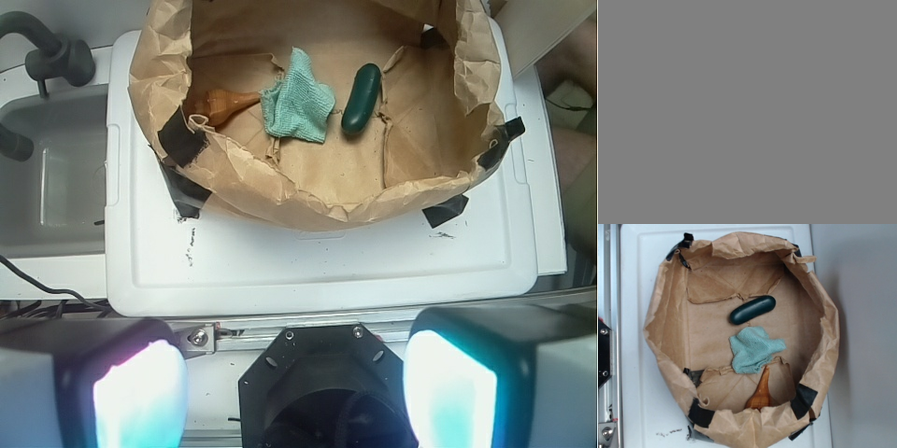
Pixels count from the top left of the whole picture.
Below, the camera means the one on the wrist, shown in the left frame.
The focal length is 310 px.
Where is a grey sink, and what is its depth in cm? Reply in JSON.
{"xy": [46, 177], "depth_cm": 35.1}
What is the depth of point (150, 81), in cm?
19.9
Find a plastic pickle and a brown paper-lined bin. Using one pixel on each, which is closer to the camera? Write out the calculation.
Plastic pickle: at (363, 98), depth ≈ 27.7 cm
Brown paper-lined bin: at (307, 200), depth ≈ 15.9 cm
Comparison: 15.9 < 27.7
Answer: brown paper-lined bin
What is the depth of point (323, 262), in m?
0.287
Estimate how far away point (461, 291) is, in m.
0.281
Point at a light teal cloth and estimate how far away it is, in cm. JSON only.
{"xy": [300, 96], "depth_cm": 27.5}
